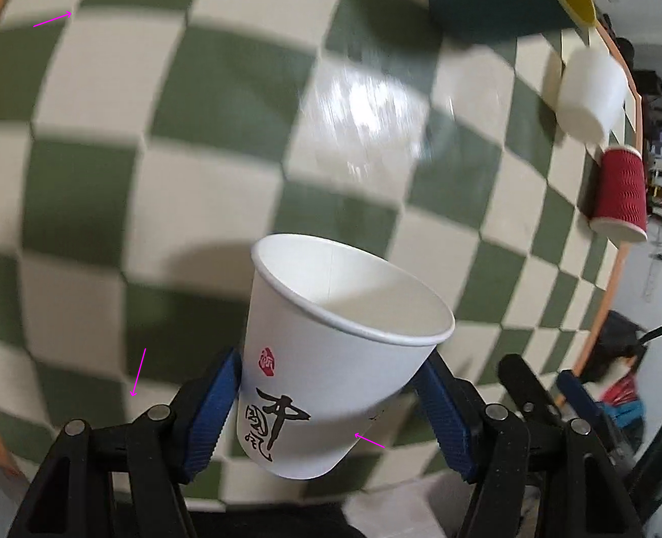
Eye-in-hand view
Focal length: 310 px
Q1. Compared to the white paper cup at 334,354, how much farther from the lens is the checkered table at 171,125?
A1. 35 mm

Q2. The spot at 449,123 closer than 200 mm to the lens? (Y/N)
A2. Y

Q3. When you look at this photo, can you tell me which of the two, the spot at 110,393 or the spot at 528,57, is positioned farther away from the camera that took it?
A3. the spot at 528,57

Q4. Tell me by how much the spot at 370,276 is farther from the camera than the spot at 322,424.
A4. 41 mm

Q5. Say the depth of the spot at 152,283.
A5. 129 mm

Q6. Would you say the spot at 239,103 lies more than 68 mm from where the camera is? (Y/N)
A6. Y

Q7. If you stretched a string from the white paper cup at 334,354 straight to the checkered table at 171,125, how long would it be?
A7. 113 mm

